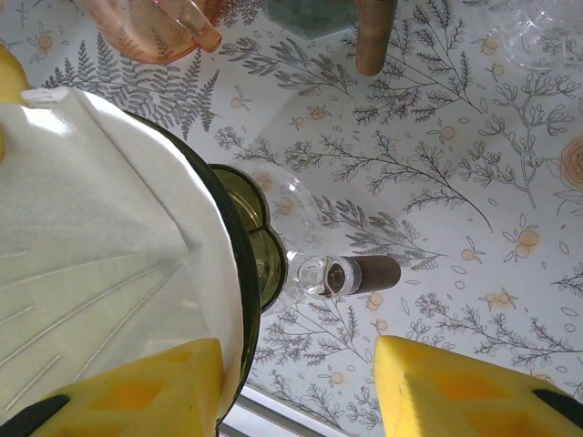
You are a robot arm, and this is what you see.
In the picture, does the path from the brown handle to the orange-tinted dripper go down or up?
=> up
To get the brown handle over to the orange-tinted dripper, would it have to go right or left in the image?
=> left
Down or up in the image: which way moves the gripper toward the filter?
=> up
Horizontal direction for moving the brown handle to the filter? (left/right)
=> left
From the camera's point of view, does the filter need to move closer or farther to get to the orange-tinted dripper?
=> farther
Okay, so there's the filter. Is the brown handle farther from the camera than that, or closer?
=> farther
